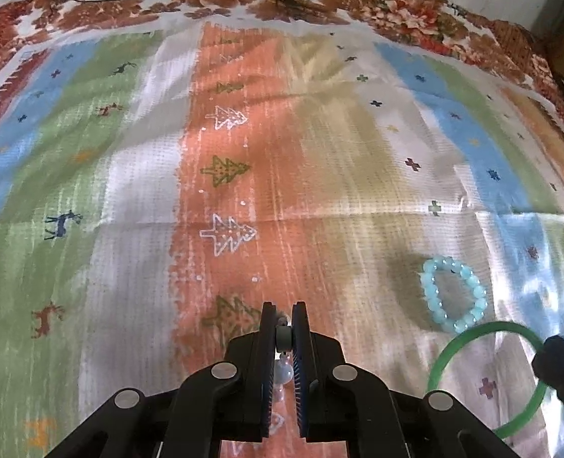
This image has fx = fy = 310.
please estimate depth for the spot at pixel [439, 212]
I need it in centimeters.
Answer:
About 27.4 centimeters
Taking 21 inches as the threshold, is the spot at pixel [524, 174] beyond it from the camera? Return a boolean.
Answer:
False
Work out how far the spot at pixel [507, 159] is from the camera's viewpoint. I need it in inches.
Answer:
About 14.5 inches
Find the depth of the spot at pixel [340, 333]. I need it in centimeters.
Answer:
About 20.2 centimeters
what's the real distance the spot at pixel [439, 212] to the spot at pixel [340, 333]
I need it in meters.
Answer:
About 0.160 meters
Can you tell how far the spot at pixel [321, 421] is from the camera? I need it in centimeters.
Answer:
About 6.3 centimeters
